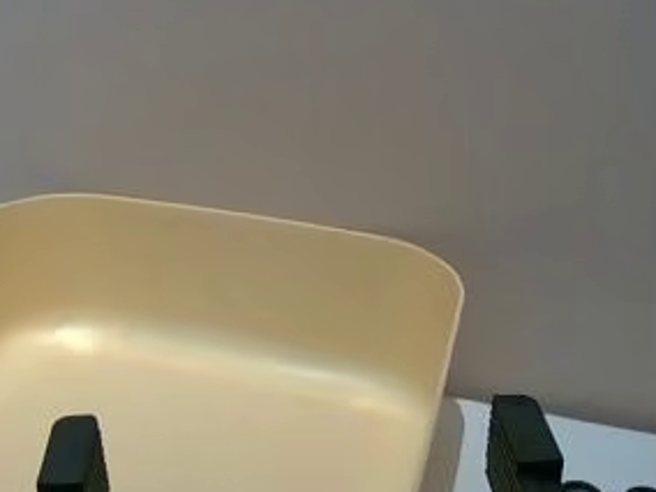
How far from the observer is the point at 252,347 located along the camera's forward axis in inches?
18.54

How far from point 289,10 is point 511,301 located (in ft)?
0.573

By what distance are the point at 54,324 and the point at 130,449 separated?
0.104 meters

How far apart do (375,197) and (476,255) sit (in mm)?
56

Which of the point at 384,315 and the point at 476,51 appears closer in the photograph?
the point at 476,51

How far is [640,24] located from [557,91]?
4.3cm

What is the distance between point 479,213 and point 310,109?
9.3cm

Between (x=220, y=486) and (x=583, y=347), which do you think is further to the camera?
(x=583, y=347)

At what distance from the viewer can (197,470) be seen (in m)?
0.404

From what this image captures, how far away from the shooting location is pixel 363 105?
1.386 ft

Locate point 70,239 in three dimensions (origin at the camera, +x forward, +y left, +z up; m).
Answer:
(0.470, 0.135, 0.004)

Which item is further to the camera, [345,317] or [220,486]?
[345,317]

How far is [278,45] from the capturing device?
16.52 inches

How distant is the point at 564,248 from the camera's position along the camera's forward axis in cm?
43.0

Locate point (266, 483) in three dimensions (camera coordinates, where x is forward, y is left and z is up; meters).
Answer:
(0.398, 0.027, -0.104)

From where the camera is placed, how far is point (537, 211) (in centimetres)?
42.5

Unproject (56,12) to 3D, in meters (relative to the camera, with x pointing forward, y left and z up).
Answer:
(0.436, 0.133, 0.114)

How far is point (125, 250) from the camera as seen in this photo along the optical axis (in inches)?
18.54

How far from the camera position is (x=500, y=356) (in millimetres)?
460

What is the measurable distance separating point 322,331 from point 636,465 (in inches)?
6.34

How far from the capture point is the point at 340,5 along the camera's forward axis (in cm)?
40.6
